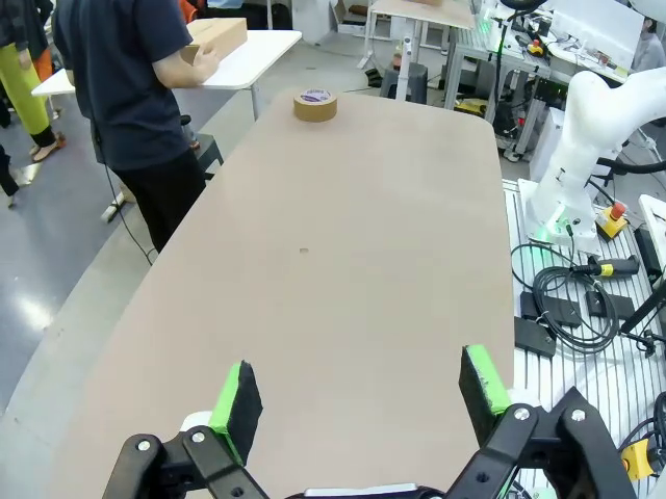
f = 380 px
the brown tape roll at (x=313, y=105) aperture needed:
10.5 centimeters
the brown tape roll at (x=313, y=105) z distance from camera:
85.5 centimeters
